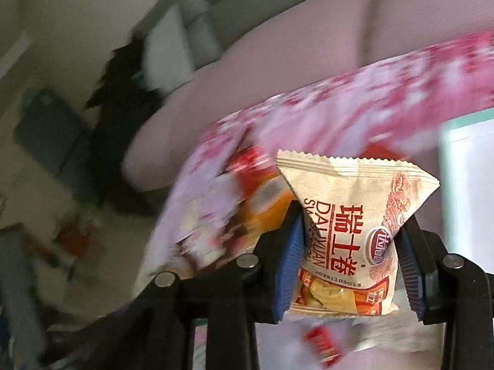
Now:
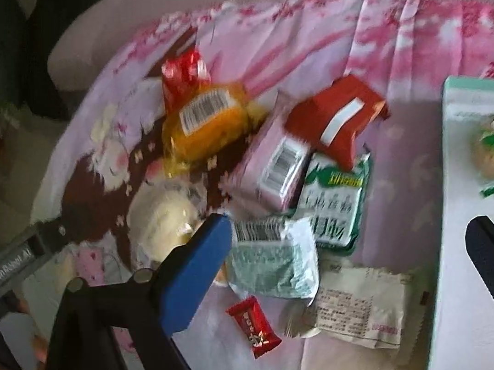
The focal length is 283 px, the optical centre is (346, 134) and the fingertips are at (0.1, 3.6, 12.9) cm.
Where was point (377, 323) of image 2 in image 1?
[416, 331]
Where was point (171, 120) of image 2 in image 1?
[248, 204]
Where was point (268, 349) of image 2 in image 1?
[333, 362]
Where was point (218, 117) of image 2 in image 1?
[283, 195]
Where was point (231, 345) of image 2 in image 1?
[306, 364]
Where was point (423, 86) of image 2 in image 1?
[440, 132]
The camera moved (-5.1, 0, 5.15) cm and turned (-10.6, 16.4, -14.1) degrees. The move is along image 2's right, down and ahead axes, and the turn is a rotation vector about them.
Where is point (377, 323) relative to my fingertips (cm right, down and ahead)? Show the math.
Match in image 1: (416, 331)
Lens distortion: large, but it mostly cancels out here
Corrected for the turn = (416, 331) rotated by (10.6, -16.4, 14.1) degrees = (293, 261)
Shift in x = 293 - 377 = -84 px
Pixels from centre = 293 - 346 = -53 px
Depth = (focal length × move right - pixels from centre × move ahead) / shift = (283 × (-5.1) - (-53) × 5.15) / (-84) = (-1443.3 - (-272.95)) / (-84) = -1170.35 / (-84) = 13.9 cm
Right of the camera ≈ 1.8 cm
Down from the camera ≈ 11.2 cm
From the fingertips = (right, down, depth) - fingertips = (1.8, 11.2, 13.9) - (0.1, 3.6, 12.9) = (1.7, 7.6, 1.0) cm
If I closed now, would that point be between the fingertips? no
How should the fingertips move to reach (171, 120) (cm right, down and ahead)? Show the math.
Match in image 1: (248, 204)
Lens distortion: too large to triangulate
Depth by eye ≈ 20.9 cm
Right of the camera ≈ -15.1 cm
Down from the camera ≈ -1.1 cm
From the fingertips = (right, down, depth) - fingertips = (-15.1, -1.1, 20.9) - (0.1, 3.6, 12.9) = (-15.2, -4.7, 8.0) cm
If I closed now, would that point be between the fingertips? no
